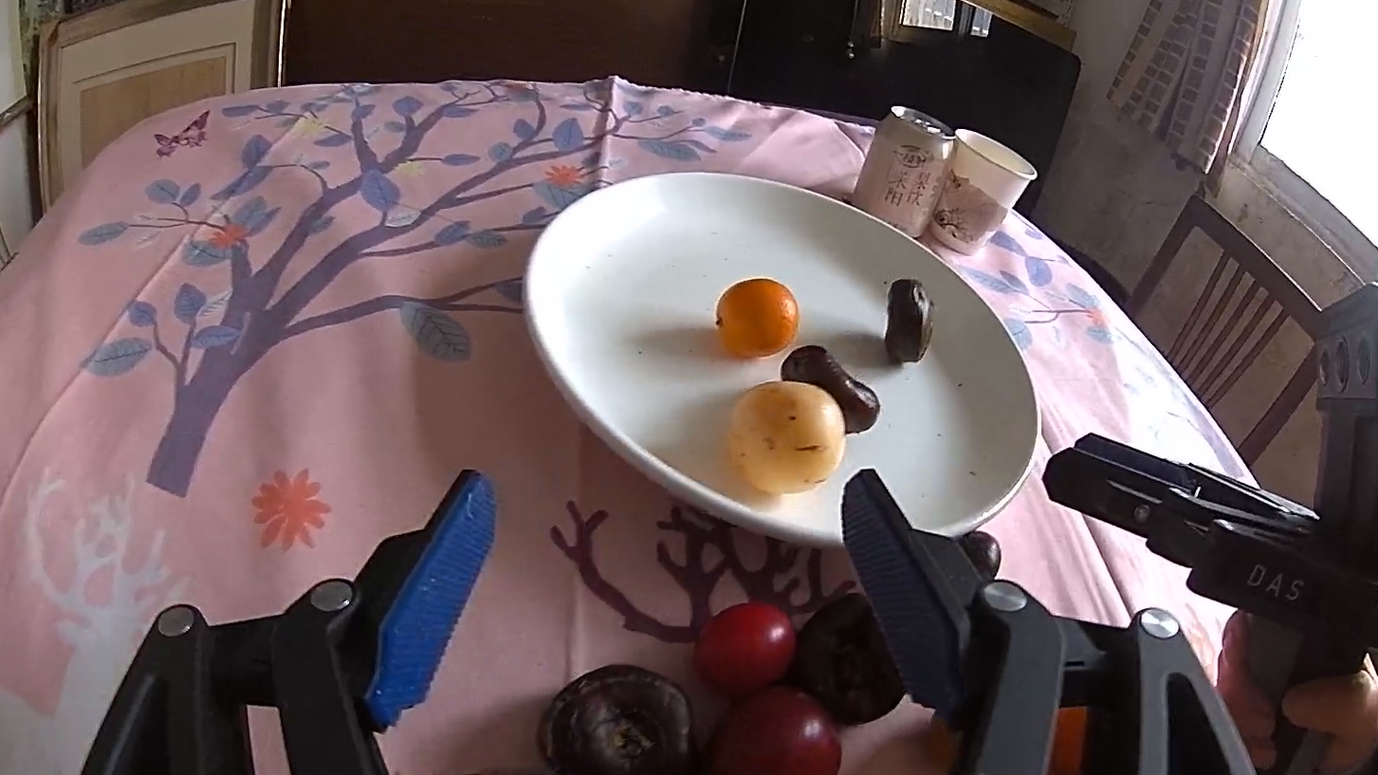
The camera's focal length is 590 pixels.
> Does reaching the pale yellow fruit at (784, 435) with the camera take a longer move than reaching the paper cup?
no
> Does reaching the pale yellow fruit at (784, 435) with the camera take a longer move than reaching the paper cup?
no
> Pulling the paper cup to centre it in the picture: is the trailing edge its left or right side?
right
